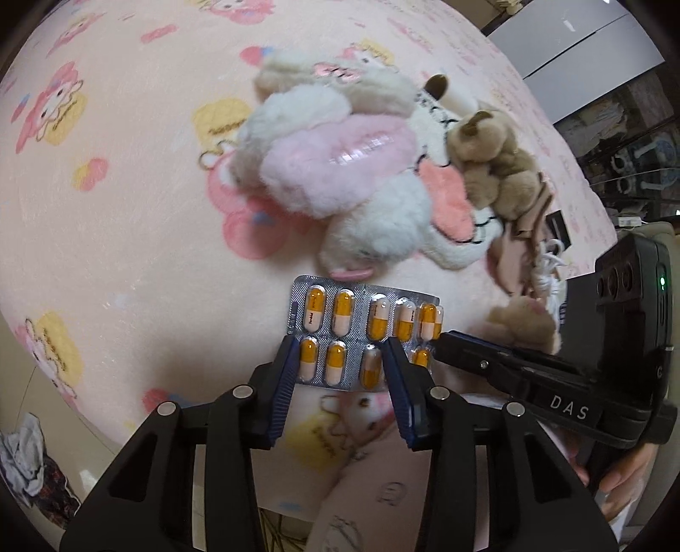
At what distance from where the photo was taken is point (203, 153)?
11.9 centimetres

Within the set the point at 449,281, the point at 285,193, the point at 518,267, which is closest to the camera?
the point at 285,193

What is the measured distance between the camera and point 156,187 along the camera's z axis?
107 millimetres

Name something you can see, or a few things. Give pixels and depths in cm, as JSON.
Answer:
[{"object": "brown bear", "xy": [489, 157], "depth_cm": 17.4}, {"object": "pink cartoon blanket", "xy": [128, 212], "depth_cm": 10.0}]

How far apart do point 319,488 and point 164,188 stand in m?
0.196

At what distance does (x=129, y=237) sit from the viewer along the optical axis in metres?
0.100

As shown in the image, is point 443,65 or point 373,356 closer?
point 373,356

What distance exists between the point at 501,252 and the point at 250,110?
228 mm

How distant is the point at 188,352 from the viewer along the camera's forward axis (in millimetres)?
108

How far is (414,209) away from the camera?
12.1 cm

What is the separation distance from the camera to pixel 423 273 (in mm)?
173

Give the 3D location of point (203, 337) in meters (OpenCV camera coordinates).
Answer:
(-0.065, 0.029, 0.113)

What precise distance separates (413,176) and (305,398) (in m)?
0.134

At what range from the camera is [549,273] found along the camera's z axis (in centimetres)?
21.0

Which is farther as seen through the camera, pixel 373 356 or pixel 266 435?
pixel 373 356

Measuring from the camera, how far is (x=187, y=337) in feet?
0.358

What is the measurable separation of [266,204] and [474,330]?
0.588 ft

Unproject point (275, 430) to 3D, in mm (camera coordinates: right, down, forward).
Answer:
(-19, 48, 70)
